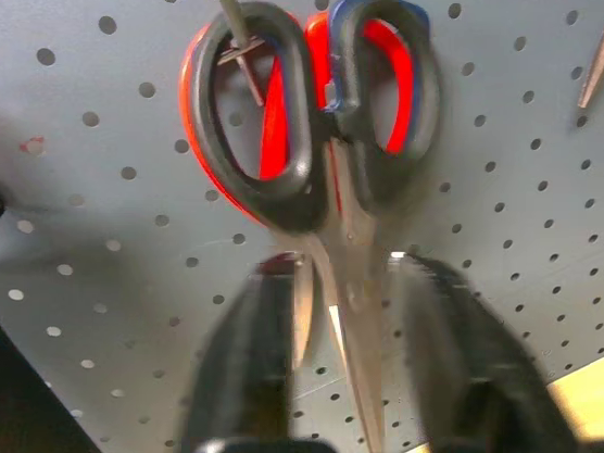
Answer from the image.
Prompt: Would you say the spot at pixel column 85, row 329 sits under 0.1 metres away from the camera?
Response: nope

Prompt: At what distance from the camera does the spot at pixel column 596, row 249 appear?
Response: 0.236 metres

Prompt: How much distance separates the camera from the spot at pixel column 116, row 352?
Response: 0.211 metres

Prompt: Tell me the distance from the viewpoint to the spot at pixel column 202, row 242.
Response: 0.191 metres

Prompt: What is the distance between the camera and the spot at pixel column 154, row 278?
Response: 0.196 metres

